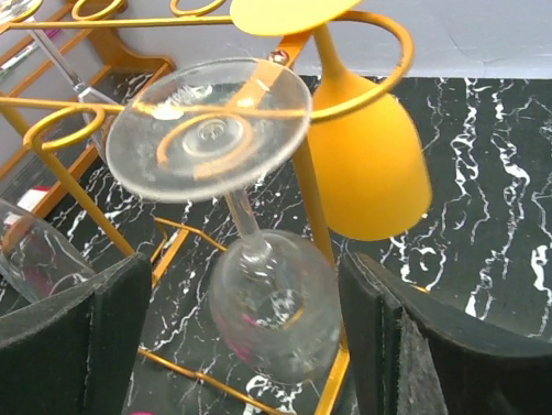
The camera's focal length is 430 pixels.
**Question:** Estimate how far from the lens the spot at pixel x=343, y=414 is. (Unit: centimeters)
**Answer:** 39.4 centimeters

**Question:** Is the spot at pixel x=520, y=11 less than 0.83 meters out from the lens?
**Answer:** yes

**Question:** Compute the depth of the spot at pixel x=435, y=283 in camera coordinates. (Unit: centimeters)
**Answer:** 44.9 centimeters

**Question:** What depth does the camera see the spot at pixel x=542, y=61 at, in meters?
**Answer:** 0.591 meters

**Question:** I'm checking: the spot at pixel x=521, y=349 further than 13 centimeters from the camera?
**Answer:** no

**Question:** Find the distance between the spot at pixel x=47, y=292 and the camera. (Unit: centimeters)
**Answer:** 30.0 centimeters

